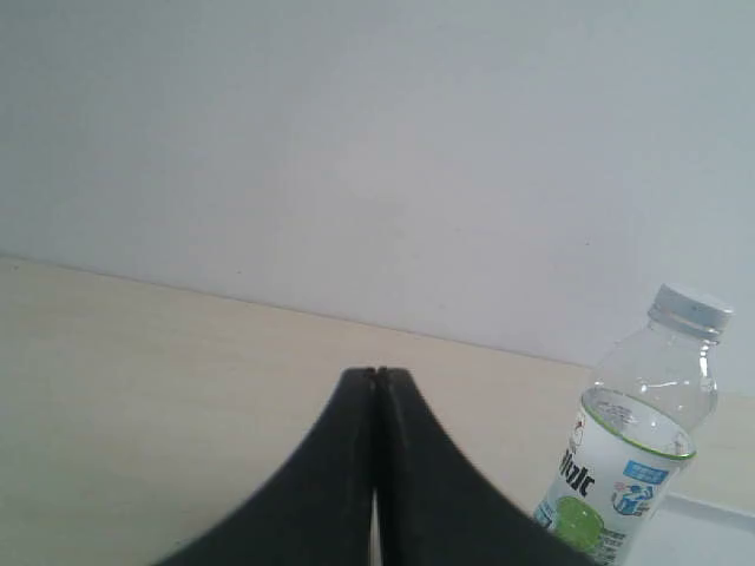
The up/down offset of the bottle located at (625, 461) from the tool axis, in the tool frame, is 0.160 meters down.
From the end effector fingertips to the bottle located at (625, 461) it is 0.278 meters.
